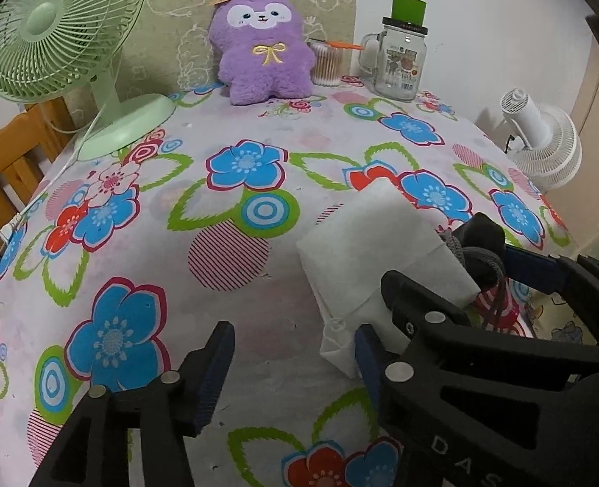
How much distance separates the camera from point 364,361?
3.54 inches

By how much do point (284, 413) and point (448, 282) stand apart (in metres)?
0.100

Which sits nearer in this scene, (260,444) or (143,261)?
(260,444)

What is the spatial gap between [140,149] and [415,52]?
40.5 cm

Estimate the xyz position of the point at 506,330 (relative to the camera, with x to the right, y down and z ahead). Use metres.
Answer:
(0.145, 0.057, 0.132)

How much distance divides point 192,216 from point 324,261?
0.108m

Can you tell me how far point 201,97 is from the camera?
34.4cm

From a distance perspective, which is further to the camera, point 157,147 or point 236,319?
point 157,147

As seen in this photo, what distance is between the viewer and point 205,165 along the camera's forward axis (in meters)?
0.222

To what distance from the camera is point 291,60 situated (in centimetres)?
28.5

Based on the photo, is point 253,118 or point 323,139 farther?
point 253,118

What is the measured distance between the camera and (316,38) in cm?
36.5

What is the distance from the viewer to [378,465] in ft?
0.290

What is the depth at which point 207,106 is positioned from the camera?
318mm

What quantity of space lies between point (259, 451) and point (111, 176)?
28.2 centimetres

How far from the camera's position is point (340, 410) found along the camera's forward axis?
10.8 centimetres

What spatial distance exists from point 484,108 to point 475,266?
0.747m

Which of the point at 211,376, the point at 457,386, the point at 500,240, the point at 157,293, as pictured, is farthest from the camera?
the point at 157,293

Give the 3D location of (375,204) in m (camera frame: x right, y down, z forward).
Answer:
(0.040, -0.021, 0.134)

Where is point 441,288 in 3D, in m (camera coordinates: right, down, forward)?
(0.067, 0.020, 0.108)

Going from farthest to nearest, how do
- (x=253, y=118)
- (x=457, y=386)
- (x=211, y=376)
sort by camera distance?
(x=253, y=118) > (x=211, y=376) > (x=457, y=386)

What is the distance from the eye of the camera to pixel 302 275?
0.508 feet
